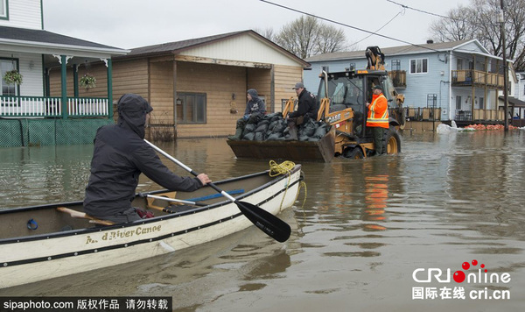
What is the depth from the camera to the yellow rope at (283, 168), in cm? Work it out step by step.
Edge pixels: (268, 164), (295, 165)
True size across the line of sight: about 39.7 cm
Size in pixels = sqrt((295 - 268)^2 + (165 - 164)^2) = 27 px
Focal length: about 560 px
Distance = focal length * true size / size in pixels = 560 * 39.7 / 27 = 823.4 cm
